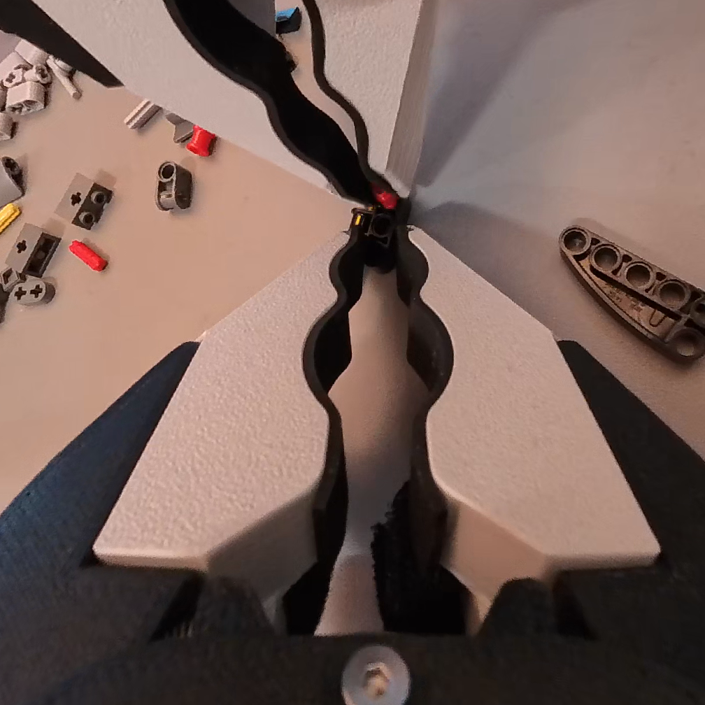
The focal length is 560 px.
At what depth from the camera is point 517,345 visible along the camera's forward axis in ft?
0.30

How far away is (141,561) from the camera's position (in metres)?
0.07

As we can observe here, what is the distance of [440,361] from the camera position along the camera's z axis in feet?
0.31

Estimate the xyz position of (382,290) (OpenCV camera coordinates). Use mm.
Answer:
(9, -18, 154)

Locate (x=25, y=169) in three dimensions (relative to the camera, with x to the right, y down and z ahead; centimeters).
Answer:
(-12.3, -7.1, 21.5)

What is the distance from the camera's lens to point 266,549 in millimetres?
70

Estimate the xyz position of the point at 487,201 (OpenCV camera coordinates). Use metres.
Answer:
(0.037, -0.041, 0.145)

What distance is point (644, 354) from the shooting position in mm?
127

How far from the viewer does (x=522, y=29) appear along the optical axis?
0.15 metres

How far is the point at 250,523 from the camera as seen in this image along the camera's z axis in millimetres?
70

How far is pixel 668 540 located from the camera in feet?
0.21

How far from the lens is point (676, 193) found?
0.13m
